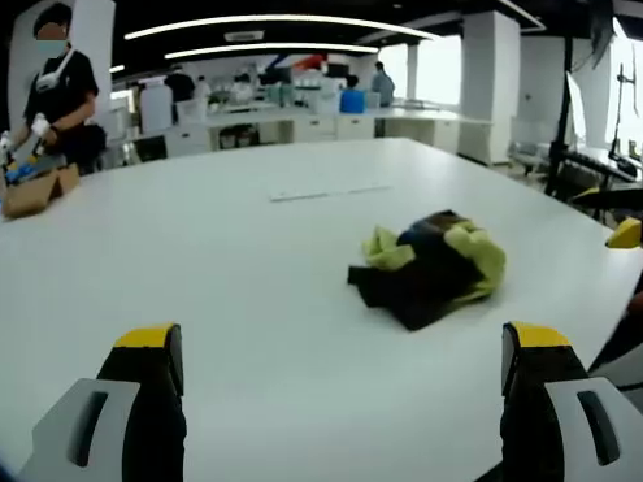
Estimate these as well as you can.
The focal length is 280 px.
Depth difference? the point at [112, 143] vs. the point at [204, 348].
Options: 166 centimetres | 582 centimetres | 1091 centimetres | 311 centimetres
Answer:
166 centimetres
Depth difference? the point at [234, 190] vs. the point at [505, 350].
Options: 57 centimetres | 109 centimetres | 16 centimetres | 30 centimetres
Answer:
57 centimetres
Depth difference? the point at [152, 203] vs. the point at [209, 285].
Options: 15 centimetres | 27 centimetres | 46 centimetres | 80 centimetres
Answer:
27 centimetres
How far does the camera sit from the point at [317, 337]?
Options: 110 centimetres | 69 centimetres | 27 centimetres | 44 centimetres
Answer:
27 centimetres
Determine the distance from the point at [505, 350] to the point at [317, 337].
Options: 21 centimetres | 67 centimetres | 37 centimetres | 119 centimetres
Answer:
21 centimetres
